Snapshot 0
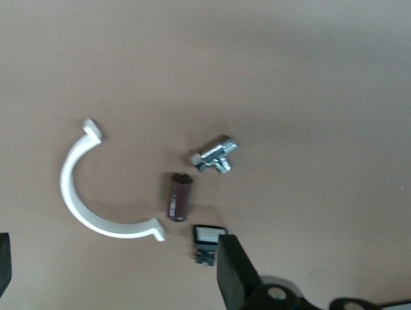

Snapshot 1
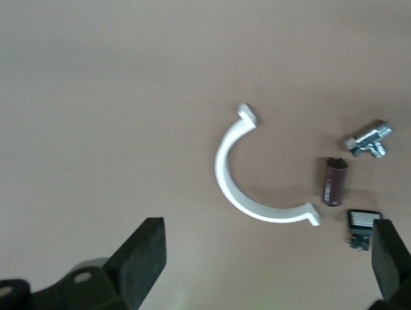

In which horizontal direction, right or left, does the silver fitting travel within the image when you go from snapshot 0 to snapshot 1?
right
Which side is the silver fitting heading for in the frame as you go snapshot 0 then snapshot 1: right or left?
right
